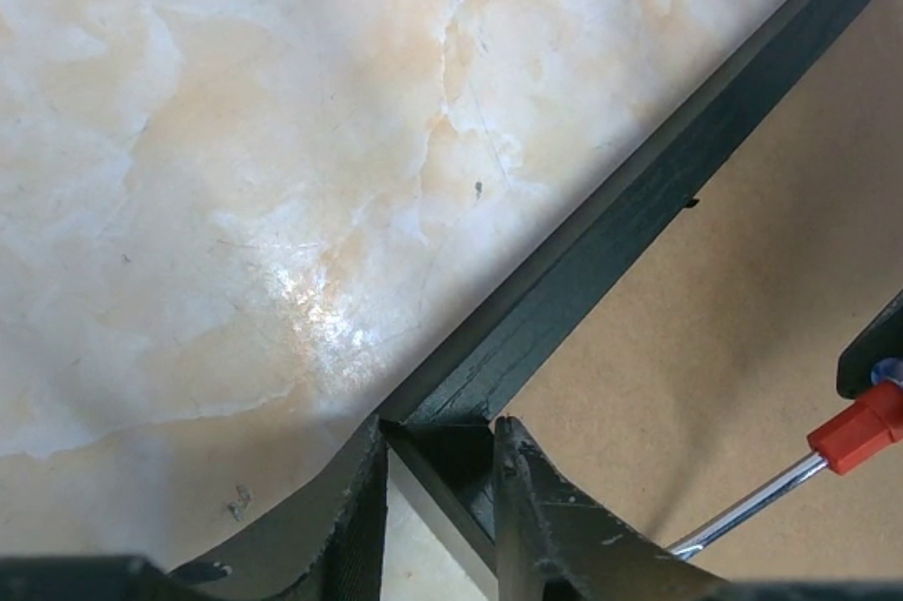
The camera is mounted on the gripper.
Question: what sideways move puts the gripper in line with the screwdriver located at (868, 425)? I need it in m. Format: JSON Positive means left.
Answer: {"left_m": -0.101}

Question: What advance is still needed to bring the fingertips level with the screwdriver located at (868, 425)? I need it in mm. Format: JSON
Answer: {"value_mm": 13}

